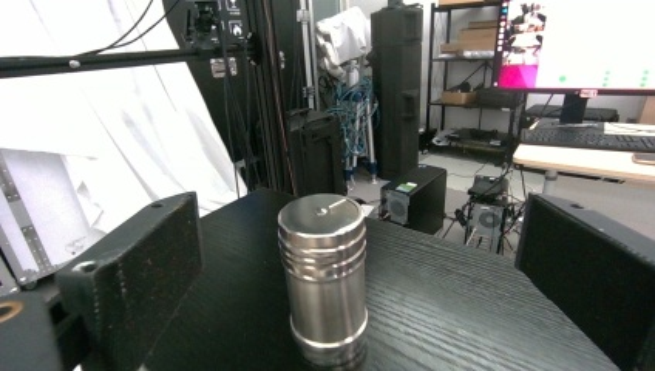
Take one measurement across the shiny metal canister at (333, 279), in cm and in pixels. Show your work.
Real size ≈ 3.7 cm
Endpoints: (287, 280), (364, 279)
Size in pixels = √((364 − 287)² + (280 − 279)²) = 77 px
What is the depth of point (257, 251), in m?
0.27
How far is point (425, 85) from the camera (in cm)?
304.6
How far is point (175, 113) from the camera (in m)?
1.72
